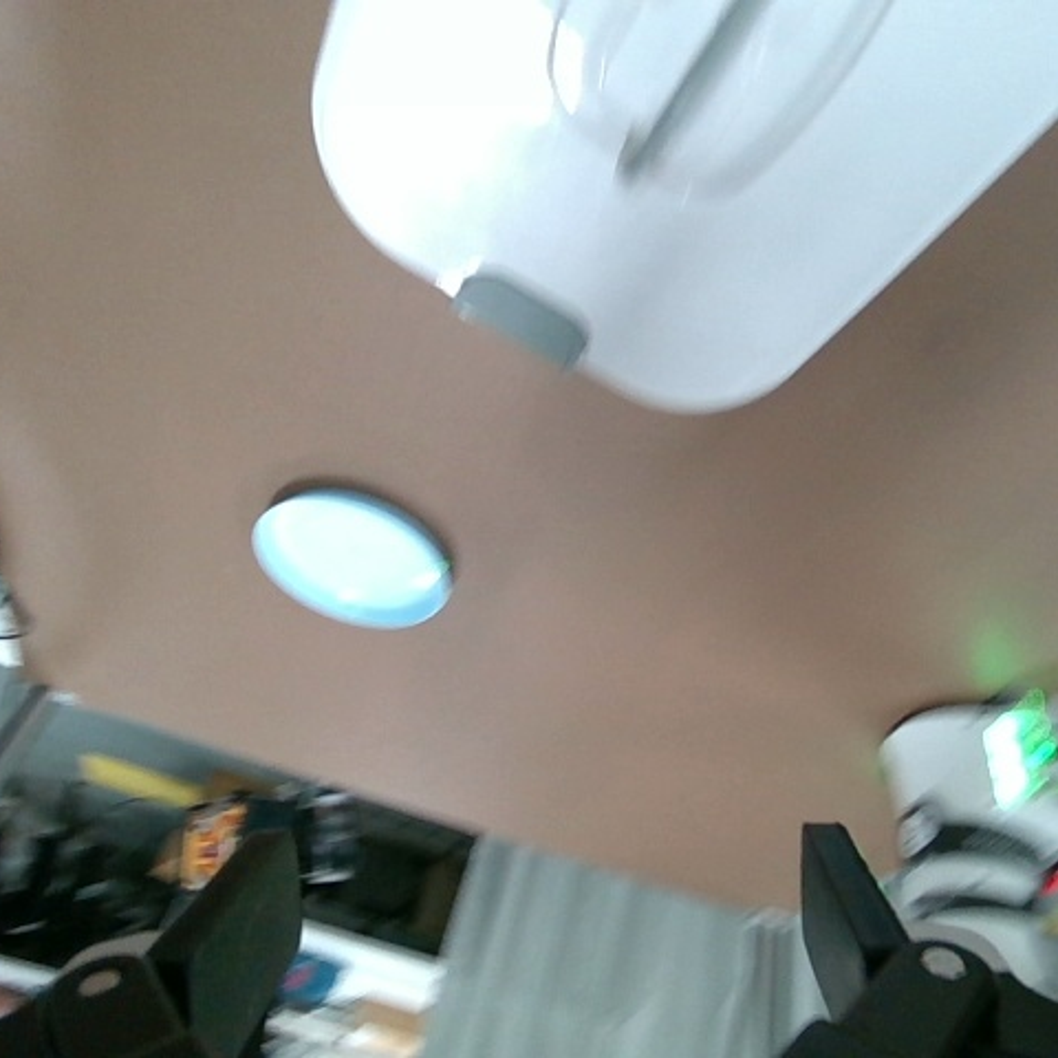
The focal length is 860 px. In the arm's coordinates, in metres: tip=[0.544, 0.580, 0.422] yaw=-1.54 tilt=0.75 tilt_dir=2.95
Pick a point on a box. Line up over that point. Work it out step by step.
Box: pixel (688, 241)
Going straight down, the gripper lands at: (705, 184)
Error right in the picture ≈ -0.005 m
Error up in the picture ≈ -0.027 m
Picture right, in the arm's axes = (cos(yaw), sin(yaw)) = (cos(-1.54), sin(-1.54)) = (0.031, -1.000)
Picture up, in the arm's axes = (-sin(yaw), cos(yaw)) = (1.000, 0.031)
Move = error right × picture right + error up × picture up = -0.005 × (0.031, -1.000) + (-0.027) × (1.000, 0.031) = (-0.027, 0.004) m
New position = tip + move = (0.544, 0.580) + (-0.027, 0.004) = (0.517, 0.584) m
Distance to move = √((-0.027)² + 0.004²) = 0.027 m
Lined up already (within 0.02 m)? 0.027 ≥ 0.02, so no
